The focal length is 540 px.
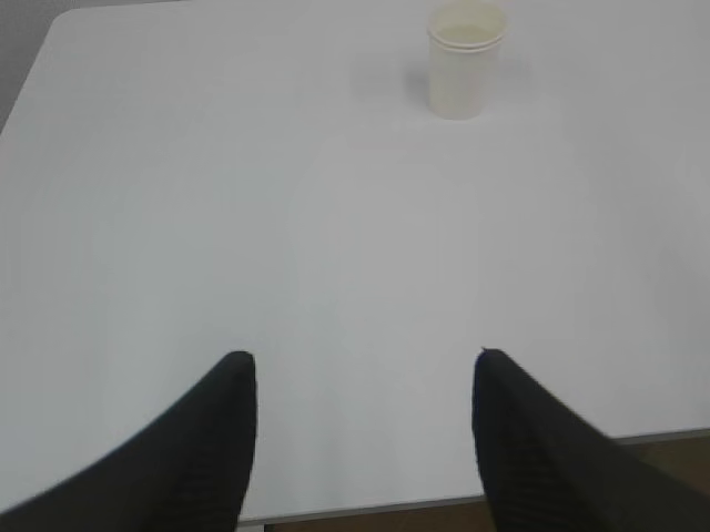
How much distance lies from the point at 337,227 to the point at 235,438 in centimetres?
29.1

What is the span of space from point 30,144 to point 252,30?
23.1 centimetres

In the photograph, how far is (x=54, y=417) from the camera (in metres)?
0.318

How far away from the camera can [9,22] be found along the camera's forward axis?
1.962 feet

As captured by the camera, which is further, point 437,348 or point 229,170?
point 229,170

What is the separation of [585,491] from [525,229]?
326 mm

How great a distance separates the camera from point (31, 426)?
0.315 m

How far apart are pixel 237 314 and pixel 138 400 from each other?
0.076 m

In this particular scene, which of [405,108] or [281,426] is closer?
[281,426]

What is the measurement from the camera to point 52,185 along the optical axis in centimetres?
42.9

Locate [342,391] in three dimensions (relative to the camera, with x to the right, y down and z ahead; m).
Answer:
(-0.007, 0.083, 0.316)

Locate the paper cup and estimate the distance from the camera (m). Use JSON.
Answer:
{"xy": [466, 58], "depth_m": 0.400}

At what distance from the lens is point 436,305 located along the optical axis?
0.347 metres

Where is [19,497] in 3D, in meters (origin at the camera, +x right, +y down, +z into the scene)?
(-0.179, 0.133, 0.292)

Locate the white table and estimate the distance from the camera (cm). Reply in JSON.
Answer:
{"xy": [334, 254], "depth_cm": 37.5}

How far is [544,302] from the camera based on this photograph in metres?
0.343

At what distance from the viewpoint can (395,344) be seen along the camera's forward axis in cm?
33.2

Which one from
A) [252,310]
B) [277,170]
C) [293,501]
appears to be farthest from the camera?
[277,170]

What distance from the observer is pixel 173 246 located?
0.387 m
